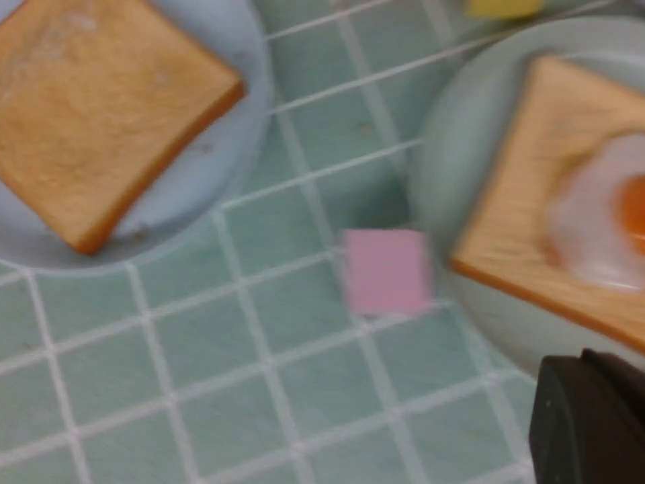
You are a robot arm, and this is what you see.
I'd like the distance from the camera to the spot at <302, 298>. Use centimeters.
Approx. 28.6 cm.

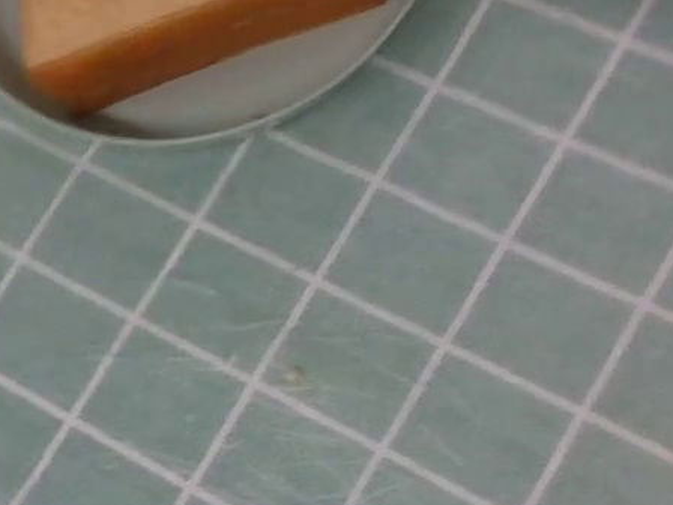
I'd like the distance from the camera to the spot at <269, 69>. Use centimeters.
Approx. 49.0 cm.

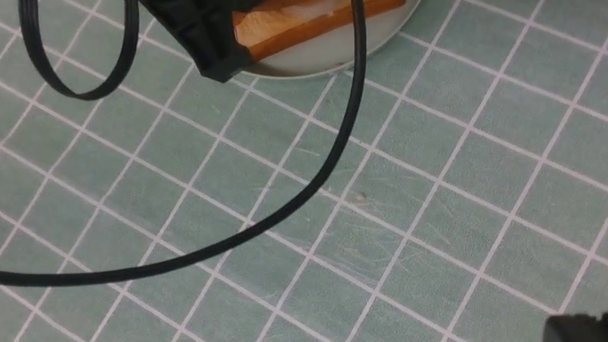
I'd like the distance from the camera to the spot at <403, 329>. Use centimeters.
Approx. 40.5 cm.

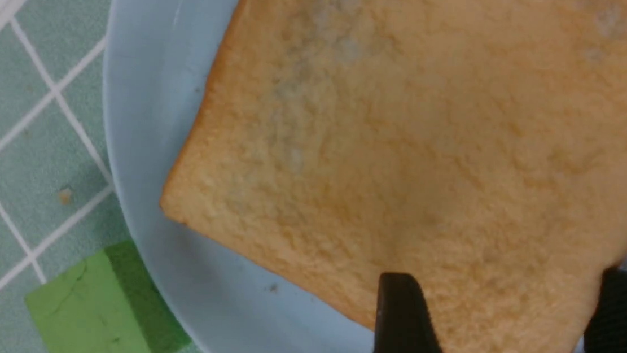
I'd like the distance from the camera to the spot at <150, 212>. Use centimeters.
Approx. 15.1 cm.

